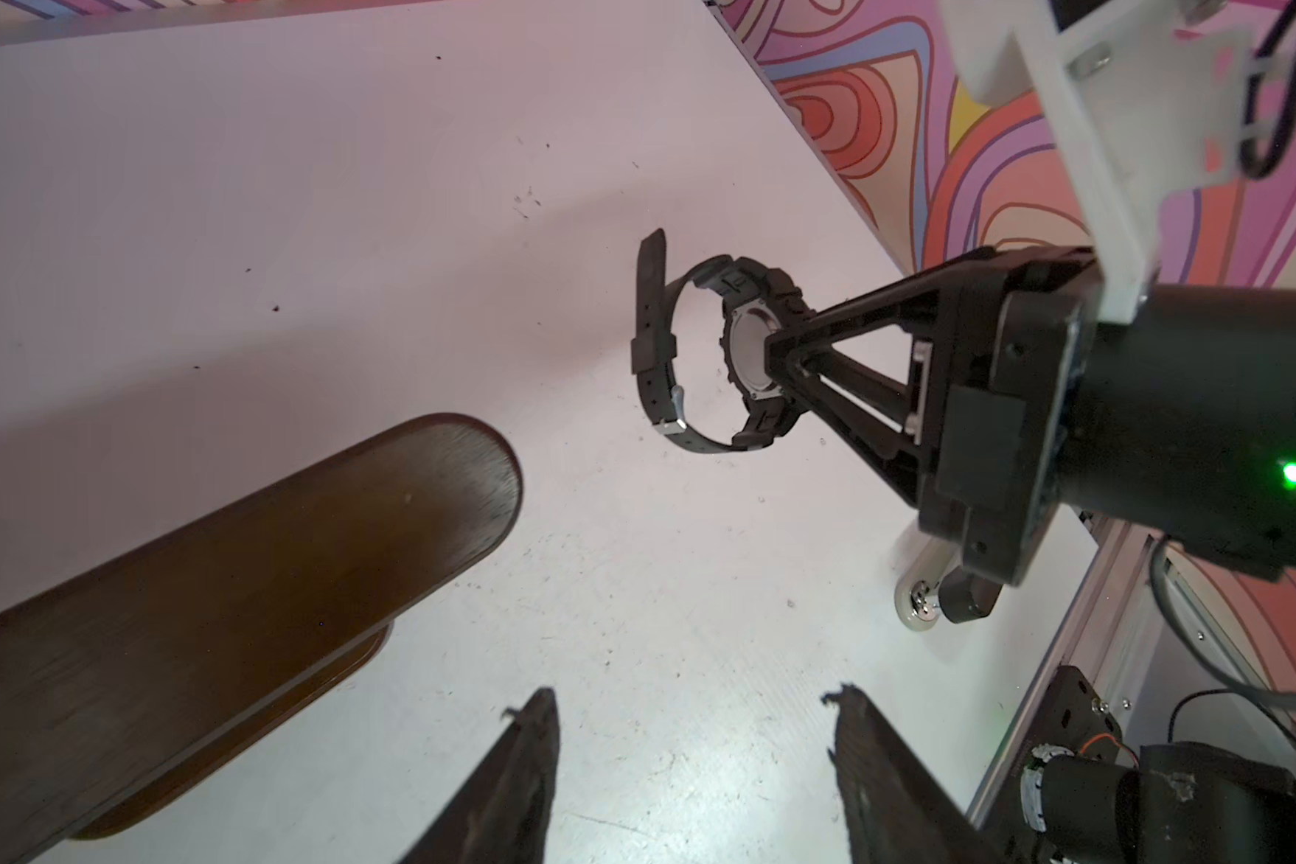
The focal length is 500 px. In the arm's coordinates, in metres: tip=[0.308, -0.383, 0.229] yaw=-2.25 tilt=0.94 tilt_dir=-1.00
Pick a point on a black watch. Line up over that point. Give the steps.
Black watch: at (761, 308)
Spot straight below the gripper: (542, 678)
Offset right in the picture ≈ 0.050 m
Offset up in the picture ≈ 0.133 m
Picture right, in the arm's axes = (cos(yaw), sin(yaw)) = (cos(-2.25), sin(-2.25)) = (-0.628, -0.778)
Picture up, in the arm's axes = (-sin(yaw), cos(yaw)) = (0.778, -0.628)
Move = offset right × picture right + offset up × picture up = 0.050 × (-0.628, -0.778) + 0.133 × (0.778, -0.628) = (0.072, -0.122) m
Goal = tip + move = (0.308, -0.383) + (0.072, -0.122) = (0.380, -0.505) m
Length of the move = √(0.072² + (-0.122)²) = 0.142 m
Lined up to begin with (within 0.02 m)? 0.142 ≥ 0.02, so no
